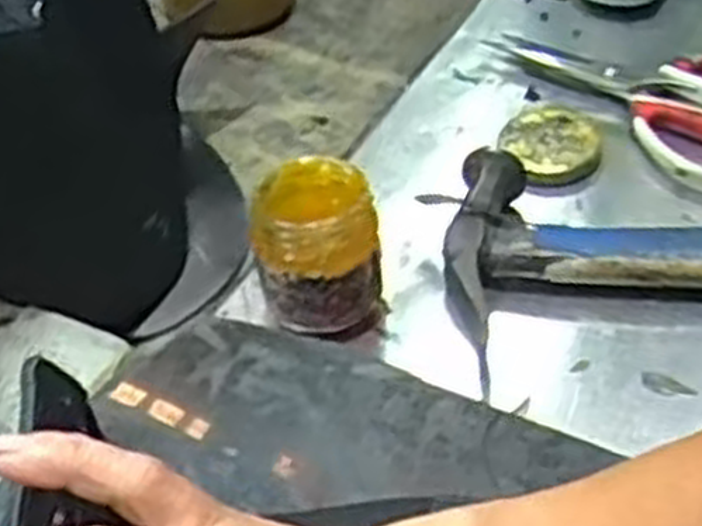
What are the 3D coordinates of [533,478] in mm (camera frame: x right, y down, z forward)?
(71, 85, 432)

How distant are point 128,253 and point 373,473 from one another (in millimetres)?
206

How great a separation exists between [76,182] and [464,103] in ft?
0.793

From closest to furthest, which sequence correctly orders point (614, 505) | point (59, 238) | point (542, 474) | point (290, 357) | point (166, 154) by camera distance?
1. point (614, 505)
2. point (542, 474)
3. point (290, 357)
4. point (59, 238)
5. point (166, 154)

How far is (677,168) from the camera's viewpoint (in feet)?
2.003

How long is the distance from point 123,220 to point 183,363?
0.135 meters

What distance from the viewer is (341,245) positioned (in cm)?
51.1

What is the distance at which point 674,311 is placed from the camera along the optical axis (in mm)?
547

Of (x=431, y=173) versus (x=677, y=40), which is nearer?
(x=431, y=173)

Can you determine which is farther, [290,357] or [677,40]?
[677,40]

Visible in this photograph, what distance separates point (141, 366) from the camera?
1.657 feet

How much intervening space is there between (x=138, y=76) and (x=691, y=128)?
1.022ft

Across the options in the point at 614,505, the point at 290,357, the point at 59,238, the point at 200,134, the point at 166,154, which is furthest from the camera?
the point at 200,134

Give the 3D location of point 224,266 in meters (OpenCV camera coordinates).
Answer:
(-0.067, 0.002, 0.618)

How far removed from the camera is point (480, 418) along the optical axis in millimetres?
456

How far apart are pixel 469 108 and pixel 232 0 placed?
0.185 m

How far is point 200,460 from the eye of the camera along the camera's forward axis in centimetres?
44.5

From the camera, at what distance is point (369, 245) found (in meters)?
0.521

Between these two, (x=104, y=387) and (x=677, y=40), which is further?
(x=677, y=40)

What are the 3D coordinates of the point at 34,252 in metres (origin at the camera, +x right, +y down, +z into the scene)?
(-0.144, -0.004, 0.539)

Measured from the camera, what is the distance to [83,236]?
1.853ft

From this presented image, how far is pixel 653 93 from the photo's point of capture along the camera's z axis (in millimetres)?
657
